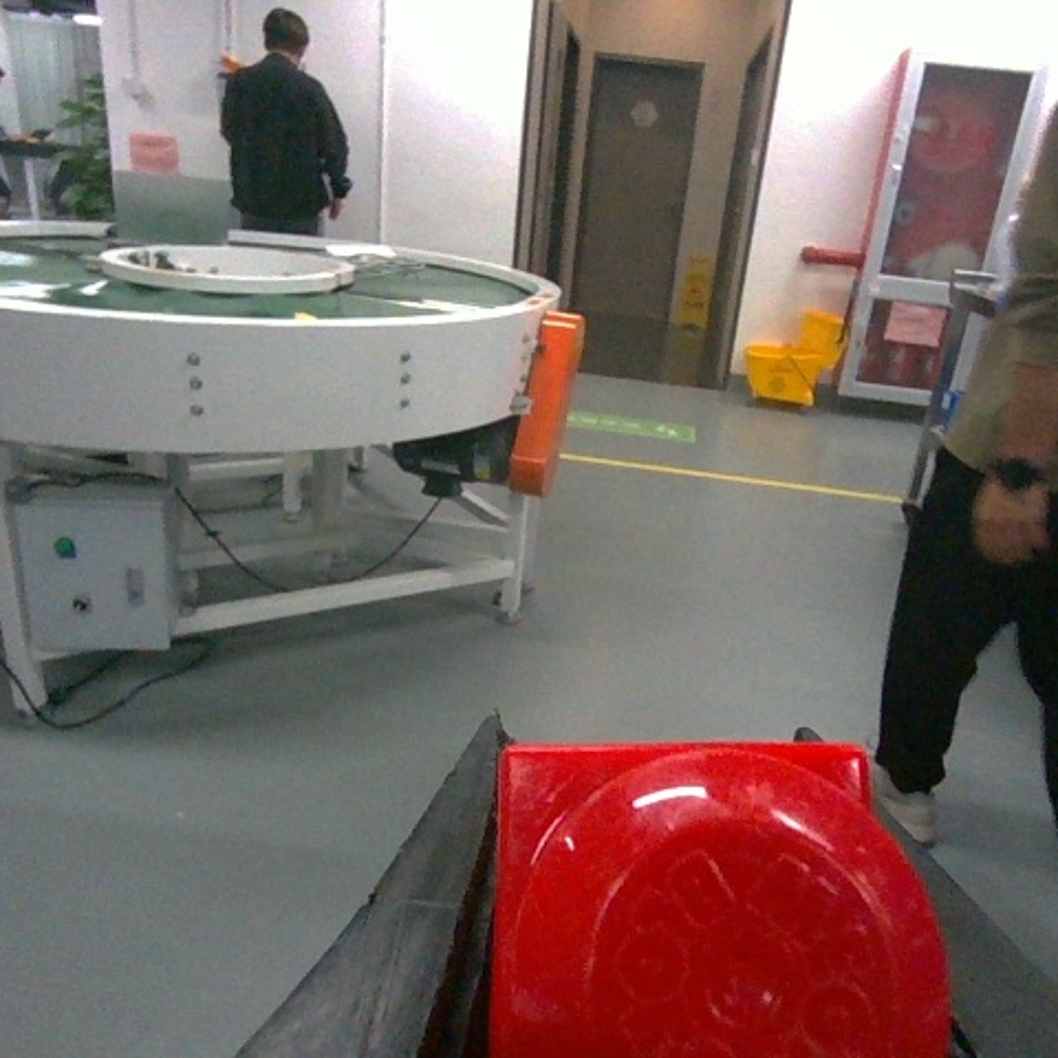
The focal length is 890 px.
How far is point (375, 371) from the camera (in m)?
1.664
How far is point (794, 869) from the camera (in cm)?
6.4
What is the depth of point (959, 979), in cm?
6.5
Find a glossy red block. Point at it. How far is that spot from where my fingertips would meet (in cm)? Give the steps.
Where the fingertips would meet: at (643, 749), depth: about 10.1 cm
Glossy red block: at (708, 902), depth: about 6.3 cm
Forward = object depth - fingertip depth = 6.3 - 10.1 = -3.8 cm
Right of the fingertips: about 0.1 cm
Down from the fingertips: about 0.2 cm
Distance = sqrt(forward^2 + right^2 + down^2) = sqrt((-3.8)^2 + 0.1^2 + 0.2^2) = 3.8 cm
